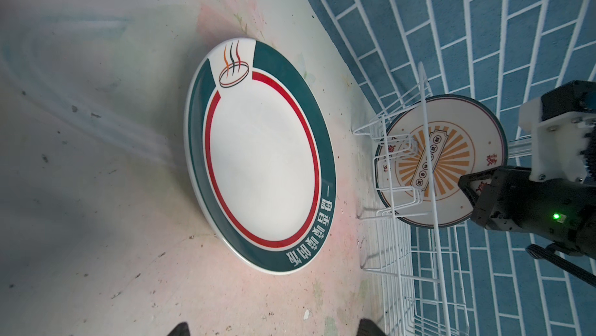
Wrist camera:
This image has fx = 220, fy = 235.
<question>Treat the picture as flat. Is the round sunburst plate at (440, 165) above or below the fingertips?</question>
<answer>Above.</answer>
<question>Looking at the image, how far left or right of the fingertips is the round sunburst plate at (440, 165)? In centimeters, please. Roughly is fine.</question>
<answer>26 centimetres right.</answer>
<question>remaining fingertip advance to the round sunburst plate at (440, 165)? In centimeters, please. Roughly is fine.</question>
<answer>27 centimetres.</answer>
